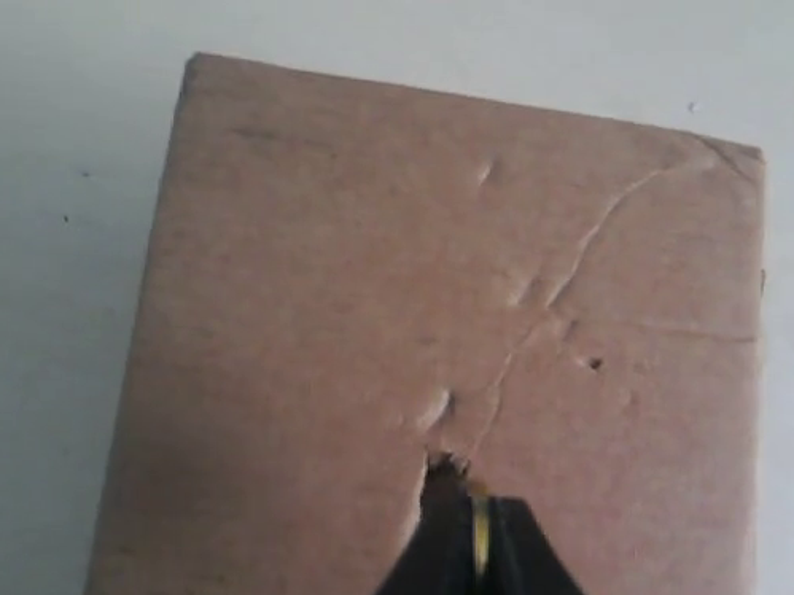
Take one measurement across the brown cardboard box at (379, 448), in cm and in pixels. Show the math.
Real size ≈ 13.1 cm
Opposite edges: (121, 407), (750, 507)
Size in the image = √((750 − 121)² + (507 − 407)²) = 637 px
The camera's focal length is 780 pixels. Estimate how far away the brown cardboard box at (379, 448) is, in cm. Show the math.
Depth = focal length × real size ÷ size in the image = 780 × 13.1 ÷ 637 = 16.0 cm
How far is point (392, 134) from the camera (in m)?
0.171
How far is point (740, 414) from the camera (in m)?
0.172
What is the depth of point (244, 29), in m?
0.279
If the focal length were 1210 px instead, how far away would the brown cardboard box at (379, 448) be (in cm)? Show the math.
Depth = focal length × real size ÷ size in the image = 1210 × 13.1 ÷ 637 = 24.9 cm
